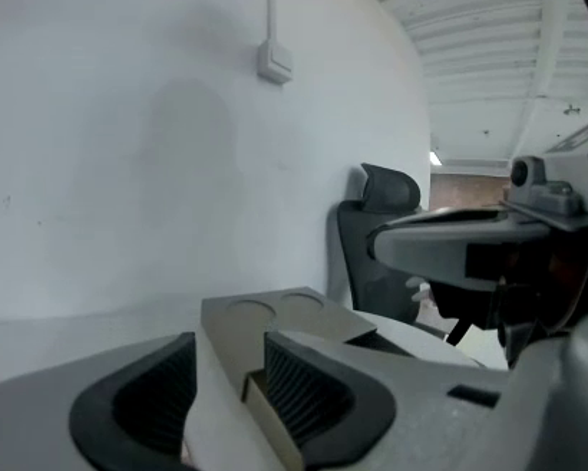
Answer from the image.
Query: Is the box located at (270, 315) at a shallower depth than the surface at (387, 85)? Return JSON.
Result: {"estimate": true}
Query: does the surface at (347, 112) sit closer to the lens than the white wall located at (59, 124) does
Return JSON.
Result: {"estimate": false}
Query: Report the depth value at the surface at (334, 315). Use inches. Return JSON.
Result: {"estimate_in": 14.5}
